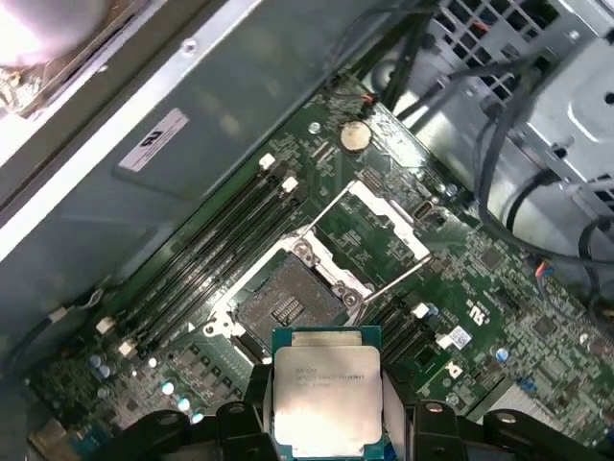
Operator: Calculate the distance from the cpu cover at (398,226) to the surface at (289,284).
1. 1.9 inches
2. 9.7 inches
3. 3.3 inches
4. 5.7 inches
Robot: 3
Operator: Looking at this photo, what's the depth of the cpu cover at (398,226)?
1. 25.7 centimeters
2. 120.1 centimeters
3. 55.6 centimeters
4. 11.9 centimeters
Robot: 1
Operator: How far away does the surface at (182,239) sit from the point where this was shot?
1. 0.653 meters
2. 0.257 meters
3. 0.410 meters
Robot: 2
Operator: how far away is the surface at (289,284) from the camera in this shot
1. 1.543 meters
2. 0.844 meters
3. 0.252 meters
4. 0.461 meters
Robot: 3
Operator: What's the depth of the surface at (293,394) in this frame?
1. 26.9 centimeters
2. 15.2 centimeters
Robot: 2
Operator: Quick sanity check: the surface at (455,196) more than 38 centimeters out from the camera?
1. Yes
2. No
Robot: 2
